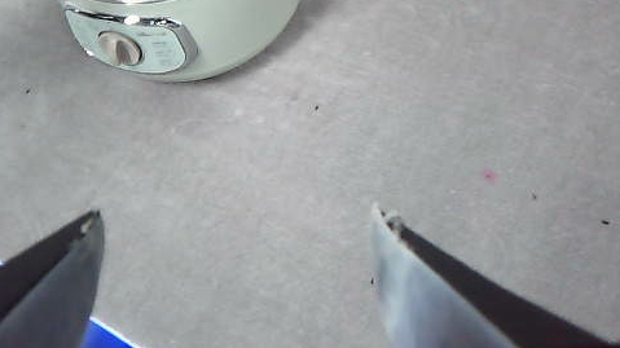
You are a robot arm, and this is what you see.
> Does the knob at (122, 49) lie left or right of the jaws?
Left, as far as I can tell.
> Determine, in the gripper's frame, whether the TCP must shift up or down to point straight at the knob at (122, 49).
It's down.
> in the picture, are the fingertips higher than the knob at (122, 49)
No.
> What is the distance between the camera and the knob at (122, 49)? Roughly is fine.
Approximately 20 inches.
